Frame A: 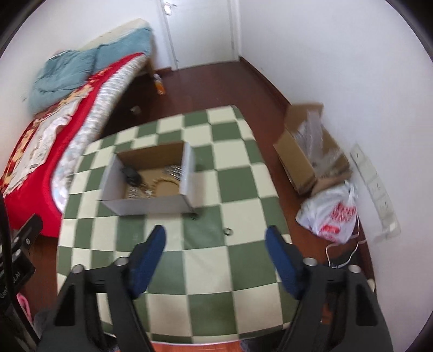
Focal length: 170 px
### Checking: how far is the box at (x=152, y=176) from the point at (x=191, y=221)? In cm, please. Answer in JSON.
{"answer_cm": 15.0}

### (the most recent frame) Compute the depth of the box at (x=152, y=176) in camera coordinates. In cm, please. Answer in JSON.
{"answer_cm": 36.8}

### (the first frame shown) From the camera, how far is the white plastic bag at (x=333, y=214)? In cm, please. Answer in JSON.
{"answer_cm": 54.3}

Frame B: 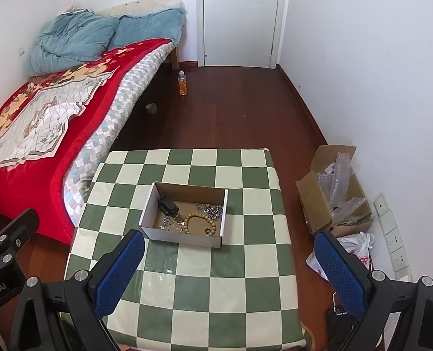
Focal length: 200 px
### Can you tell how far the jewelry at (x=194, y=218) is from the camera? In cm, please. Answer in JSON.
{"answer_cm": 50.3}

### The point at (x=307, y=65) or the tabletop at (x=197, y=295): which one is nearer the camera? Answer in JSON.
{"answer": "tabletop at (x=197, y=295)"}

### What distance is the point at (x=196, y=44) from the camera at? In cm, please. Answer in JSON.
{"answer_cm": 201.1}

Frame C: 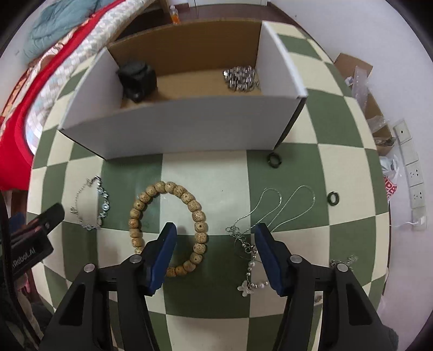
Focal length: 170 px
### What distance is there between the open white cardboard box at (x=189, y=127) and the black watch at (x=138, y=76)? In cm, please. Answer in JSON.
{"answer_cm": 7.9}

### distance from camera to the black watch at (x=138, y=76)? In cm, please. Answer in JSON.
{"answer_cm": 11.8}

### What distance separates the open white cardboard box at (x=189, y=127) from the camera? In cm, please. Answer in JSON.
{"answer_cm": 10.9}

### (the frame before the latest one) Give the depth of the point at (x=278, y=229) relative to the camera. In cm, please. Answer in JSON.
{"answer_cm": 48.2}

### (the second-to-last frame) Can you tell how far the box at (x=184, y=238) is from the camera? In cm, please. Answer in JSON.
{"answer_cm": 42.6}

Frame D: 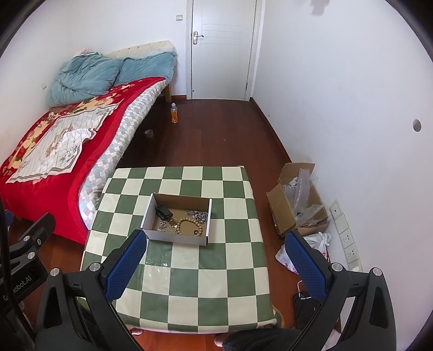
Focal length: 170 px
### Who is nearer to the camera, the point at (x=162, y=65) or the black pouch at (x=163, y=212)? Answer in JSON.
{"answer": "black pouch at (x=163, y=212)"}

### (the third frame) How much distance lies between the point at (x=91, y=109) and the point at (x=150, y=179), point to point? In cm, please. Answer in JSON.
{"answer_cm": 9.9}

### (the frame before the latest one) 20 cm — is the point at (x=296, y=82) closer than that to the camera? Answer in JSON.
{"answer": true}

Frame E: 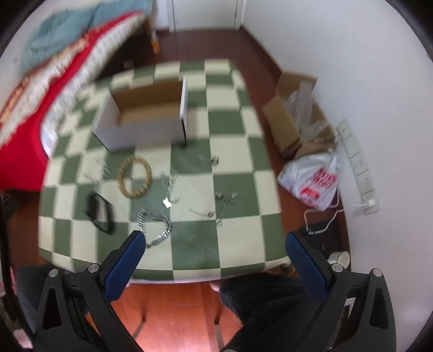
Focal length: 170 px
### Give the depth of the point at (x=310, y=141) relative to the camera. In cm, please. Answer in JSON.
{"answer_cm": 71.5}

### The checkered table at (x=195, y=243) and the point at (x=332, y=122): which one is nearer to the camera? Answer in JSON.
{"answer": "checkered table at (x=195, y=243)"}

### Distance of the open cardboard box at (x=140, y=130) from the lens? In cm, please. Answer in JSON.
{"answer_cm": 27.1}

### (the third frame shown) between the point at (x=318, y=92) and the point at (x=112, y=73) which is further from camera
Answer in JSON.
{"answer": "point at (x=318, y=92)"}

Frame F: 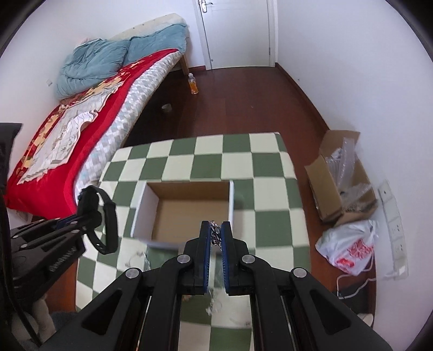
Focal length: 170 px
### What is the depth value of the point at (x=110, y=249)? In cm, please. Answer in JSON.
{"answer_cm": 15.2}

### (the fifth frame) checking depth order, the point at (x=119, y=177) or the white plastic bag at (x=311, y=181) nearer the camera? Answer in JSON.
{"answer": "point at (x=119, y=177)"}

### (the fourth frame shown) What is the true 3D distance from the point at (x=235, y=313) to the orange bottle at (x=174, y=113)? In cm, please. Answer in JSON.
{"answer_cm": 181.7}

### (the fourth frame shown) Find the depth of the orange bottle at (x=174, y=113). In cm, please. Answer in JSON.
{"answer_cm": 168.6}

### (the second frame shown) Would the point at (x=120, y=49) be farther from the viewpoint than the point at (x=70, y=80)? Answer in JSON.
{"answer": true}

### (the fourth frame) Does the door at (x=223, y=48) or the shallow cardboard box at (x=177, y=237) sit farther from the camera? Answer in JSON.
{"answer": "door"}

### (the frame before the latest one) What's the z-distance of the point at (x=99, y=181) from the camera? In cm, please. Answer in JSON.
{"answer_cm": 28.8}

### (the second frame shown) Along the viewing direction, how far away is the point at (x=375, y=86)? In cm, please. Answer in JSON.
{"answer_cm": 67.6}

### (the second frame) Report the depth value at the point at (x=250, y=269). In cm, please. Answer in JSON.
{"answer_cm": 42.1}

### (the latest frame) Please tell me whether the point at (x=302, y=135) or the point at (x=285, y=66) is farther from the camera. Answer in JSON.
{"answer": "point at (x=285, y=66)"}

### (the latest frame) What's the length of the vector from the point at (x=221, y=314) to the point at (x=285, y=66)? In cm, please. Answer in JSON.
{"answer_cm": 221.1}

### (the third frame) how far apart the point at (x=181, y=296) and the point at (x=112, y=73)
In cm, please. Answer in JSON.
{"answer_cm": 24.7}

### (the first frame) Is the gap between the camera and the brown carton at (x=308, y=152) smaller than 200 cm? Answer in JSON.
{"answer": true}

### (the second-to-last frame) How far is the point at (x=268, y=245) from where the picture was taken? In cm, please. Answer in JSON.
{"answer_cm": 26.2}

